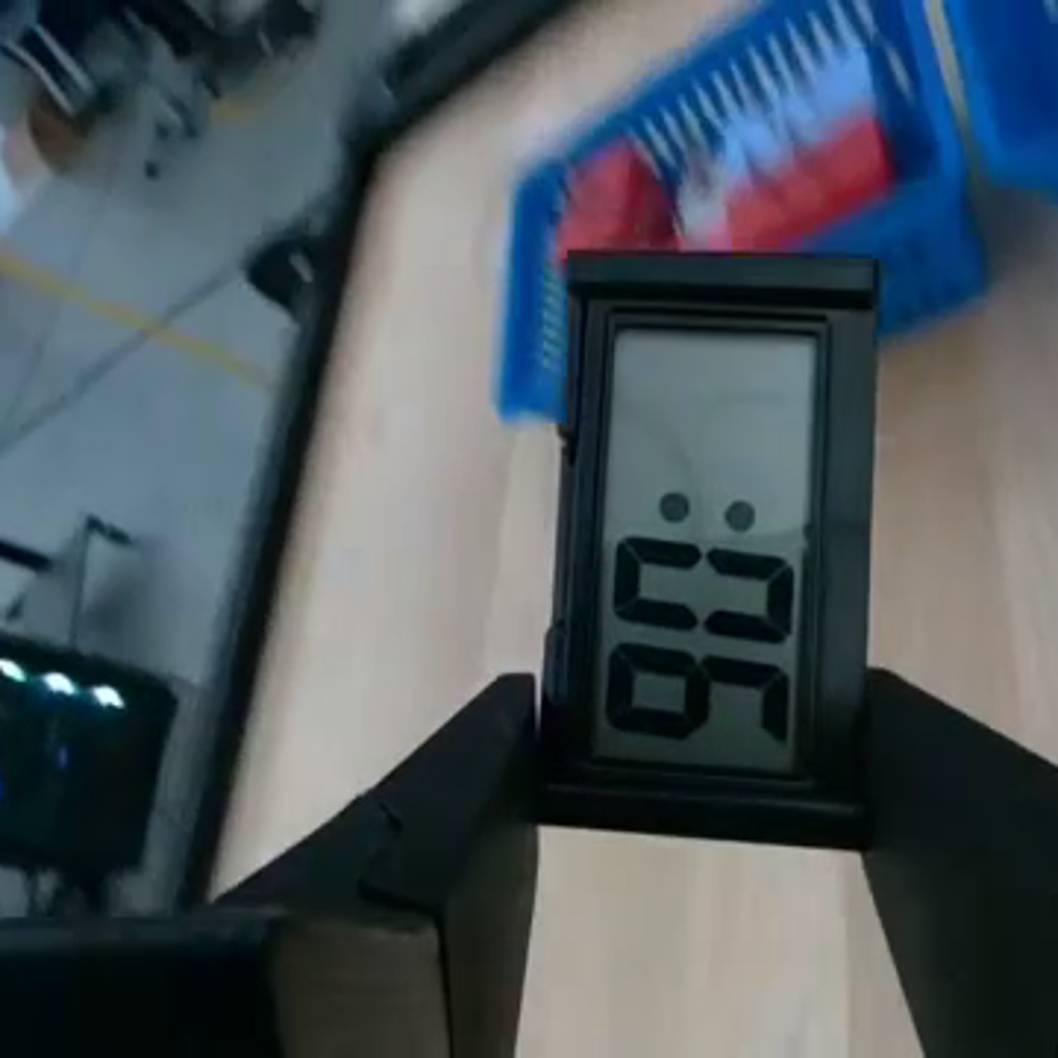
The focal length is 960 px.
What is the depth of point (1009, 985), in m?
0.07
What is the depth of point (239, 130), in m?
3.83
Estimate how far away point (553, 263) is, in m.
0.32
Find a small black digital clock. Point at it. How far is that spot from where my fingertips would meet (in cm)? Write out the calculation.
Where the fingertips would meet: pixel (687, 706), depth: about 11.0 cm
Small black digital clock: pixel (715, 545), depth: about 9.6 cm
Ahead = object depth - fingertip depth = 9.6 - 11.0 = -1.4 cm
Right of the fingertips: about 0.2 cm
Down from the fingertips: about -1.8 cm
Straight-line distance = sqrt(ahead^2 + right^2 + down^2) = sqrt((-1.4)^2 + 0.2^2 + (-1.8)^2) = 2.3 cm
